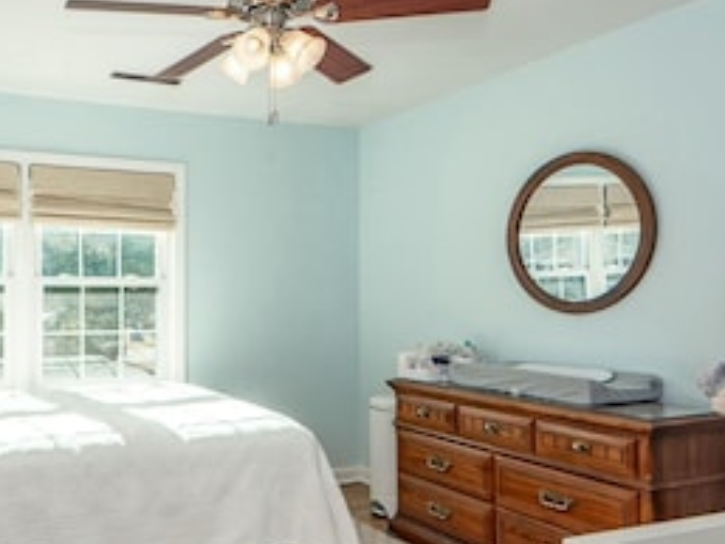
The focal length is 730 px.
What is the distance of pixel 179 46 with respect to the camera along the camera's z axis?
3.43 metres

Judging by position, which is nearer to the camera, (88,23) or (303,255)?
(88,23)

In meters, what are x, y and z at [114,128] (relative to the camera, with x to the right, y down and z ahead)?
(-1.59, -0.91, 4.42)

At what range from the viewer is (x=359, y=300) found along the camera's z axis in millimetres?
5362

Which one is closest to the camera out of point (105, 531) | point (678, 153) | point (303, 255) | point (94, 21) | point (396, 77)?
point (105, 531)

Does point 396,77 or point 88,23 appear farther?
point 396,77

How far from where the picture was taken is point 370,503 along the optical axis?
14.7 feet

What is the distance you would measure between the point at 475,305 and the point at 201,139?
6.58ft

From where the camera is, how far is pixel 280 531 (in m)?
2.70

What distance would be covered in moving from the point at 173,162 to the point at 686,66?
2.72 meters

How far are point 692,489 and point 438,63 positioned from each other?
2.31 m

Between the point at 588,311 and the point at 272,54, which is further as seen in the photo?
the point at 588,311

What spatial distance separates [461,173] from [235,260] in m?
1.49

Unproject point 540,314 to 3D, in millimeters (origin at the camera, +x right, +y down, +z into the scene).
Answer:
(840, 239, 4162)

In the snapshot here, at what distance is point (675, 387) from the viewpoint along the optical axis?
3570mm

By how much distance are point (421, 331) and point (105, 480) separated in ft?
9.23

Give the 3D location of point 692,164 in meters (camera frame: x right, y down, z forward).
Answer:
(1.29, -0.43, 3.58)

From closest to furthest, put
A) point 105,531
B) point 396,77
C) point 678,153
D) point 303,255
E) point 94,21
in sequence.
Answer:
point 105,531, point 94,21, point 678,153, point 396,77, point 303,255

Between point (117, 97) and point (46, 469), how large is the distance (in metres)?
2.71

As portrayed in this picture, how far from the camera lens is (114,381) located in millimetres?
4058

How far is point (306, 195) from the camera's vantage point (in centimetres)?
521

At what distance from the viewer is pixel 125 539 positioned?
2.33 metres

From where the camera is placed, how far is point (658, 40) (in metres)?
3.70
